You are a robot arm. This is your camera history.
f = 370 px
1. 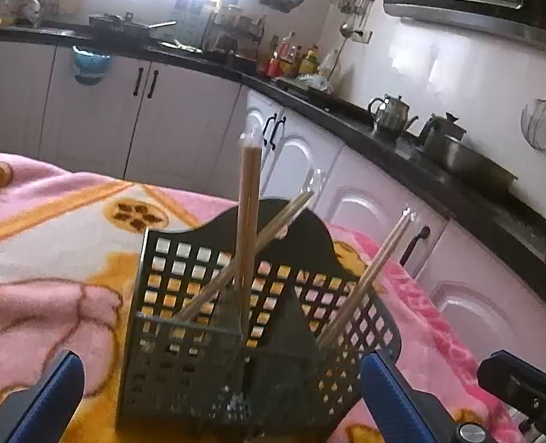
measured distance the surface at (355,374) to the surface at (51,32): 161.0 cm.
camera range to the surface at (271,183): 127.3 cm.
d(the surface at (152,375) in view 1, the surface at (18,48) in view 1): 154.4 cm.
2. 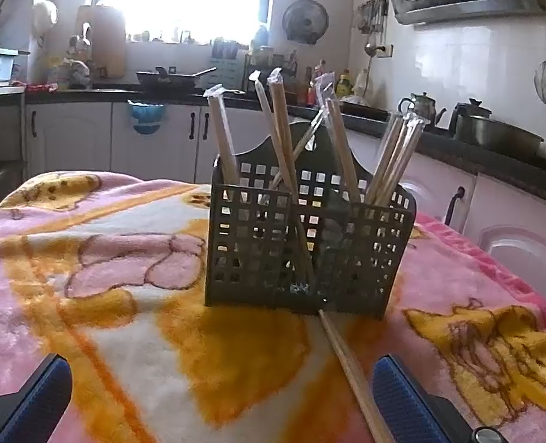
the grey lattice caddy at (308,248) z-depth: 33.7 cm.
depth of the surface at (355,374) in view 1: 23.7 cm.
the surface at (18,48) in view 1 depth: 112.2 cm.
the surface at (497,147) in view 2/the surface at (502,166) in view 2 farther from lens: The surface at (497,147) in view 2.
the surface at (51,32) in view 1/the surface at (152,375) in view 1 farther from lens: The surface at (51,32) in view 1.
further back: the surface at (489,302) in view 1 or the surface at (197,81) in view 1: The surface at (197,81) in view 1.
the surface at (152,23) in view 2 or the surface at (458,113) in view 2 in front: The surface at (458,113) in view 2.
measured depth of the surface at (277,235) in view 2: 30.9 cm.
